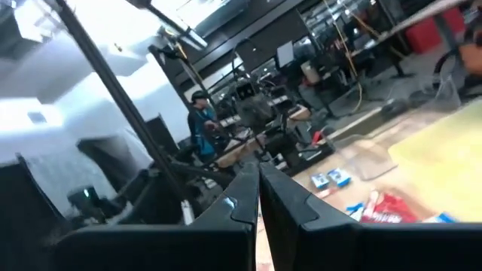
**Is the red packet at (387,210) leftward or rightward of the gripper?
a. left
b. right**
b. right

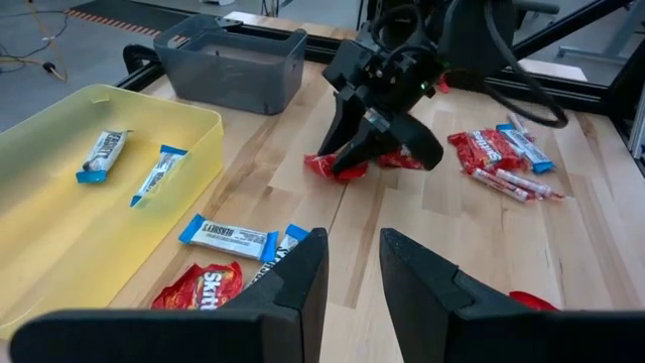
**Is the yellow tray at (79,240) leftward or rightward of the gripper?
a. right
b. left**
b. left

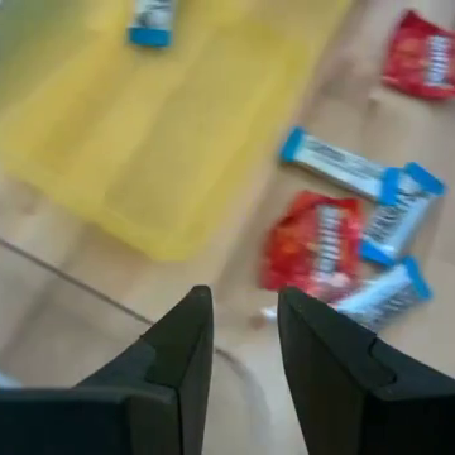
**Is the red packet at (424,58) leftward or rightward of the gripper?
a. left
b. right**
b. right

